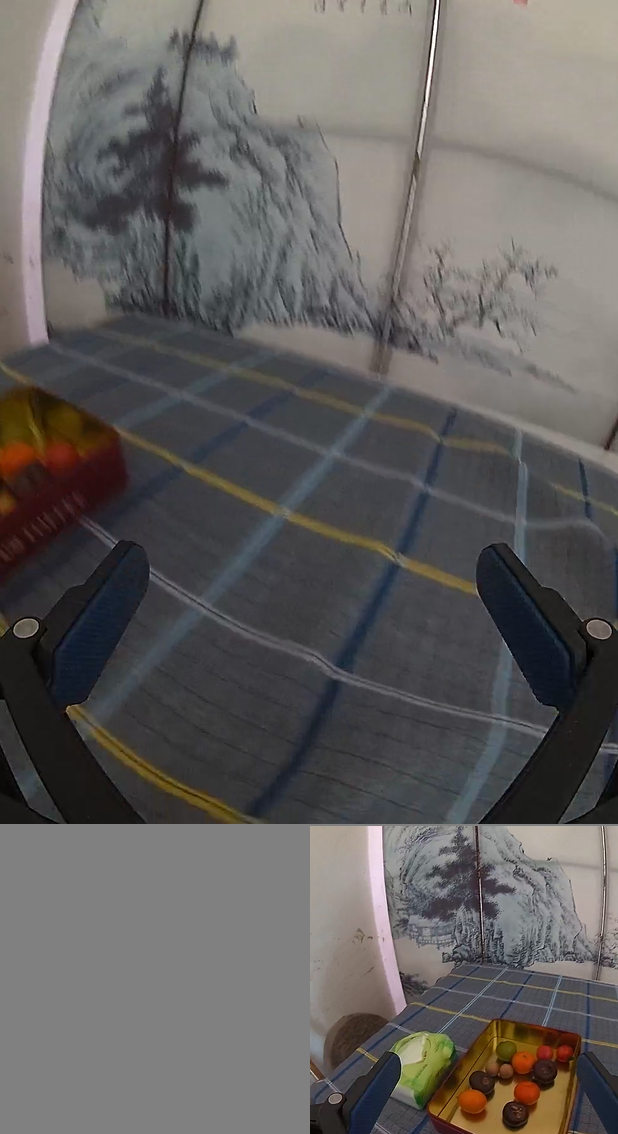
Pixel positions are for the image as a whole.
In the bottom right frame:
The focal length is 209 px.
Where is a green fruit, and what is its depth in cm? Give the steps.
Location: (506, 1049)
Edge pixels: (501, 1060), (510, 1040)
Size in the image = √((510 − 501)² + (1060 − 1040)²) = 22 px
Actual size ≈ 3.9 cm
Depth = focal length × actual size / size in the image = 209 × 3.9 / 22 = 37.1 cm
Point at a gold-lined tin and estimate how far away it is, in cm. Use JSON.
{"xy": [553, 1133], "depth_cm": 23.0}
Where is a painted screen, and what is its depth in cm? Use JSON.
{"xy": [541, 881], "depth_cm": 68.4}
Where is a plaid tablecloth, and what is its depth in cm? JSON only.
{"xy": [608, 1006], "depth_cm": 51.4}
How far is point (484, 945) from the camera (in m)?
0.867
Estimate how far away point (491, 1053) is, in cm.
38.6
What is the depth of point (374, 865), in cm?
78.4
